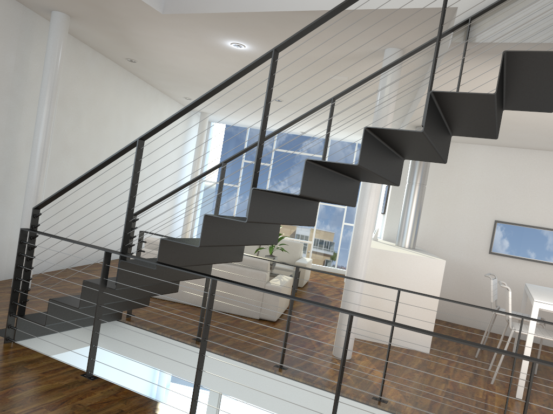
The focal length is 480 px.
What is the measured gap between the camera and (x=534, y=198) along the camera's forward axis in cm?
554

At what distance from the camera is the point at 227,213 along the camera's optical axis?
30.0 feet

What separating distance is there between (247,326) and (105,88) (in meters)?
3.24

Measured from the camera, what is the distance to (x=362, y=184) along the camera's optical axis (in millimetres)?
3699

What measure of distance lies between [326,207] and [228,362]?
5769 mm

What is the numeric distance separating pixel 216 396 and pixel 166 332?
109 centimetres

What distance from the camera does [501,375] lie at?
3.94 metres

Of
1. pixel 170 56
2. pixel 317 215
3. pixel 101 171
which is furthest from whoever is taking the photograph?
pixel 317 215

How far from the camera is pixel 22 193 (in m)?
4.42

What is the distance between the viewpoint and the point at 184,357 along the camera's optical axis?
11.5 ft

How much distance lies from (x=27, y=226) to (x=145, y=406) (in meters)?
2.45

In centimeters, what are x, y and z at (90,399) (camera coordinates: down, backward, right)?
(89, -236, -92)

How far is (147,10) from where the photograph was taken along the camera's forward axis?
3.68 meters

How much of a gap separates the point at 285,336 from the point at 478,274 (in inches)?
136

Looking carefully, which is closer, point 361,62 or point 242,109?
point 361,62

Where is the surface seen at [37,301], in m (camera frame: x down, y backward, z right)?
(0.67, -3.87, -1.93)

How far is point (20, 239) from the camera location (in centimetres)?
287

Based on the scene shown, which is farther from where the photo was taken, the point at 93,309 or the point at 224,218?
the point at 93,309

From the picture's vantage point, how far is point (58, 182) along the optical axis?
4906 millimetres

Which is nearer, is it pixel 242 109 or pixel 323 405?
pixel 323 405

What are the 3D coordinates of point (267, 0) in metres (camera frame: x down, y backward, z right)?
(-1.52, -3.31, -0.06)

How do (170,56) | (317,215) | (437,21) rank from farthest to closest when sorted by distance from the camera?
(317,215) → (170,56) → (437,21)

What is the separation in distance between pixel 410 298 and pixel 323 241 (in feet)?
15.0
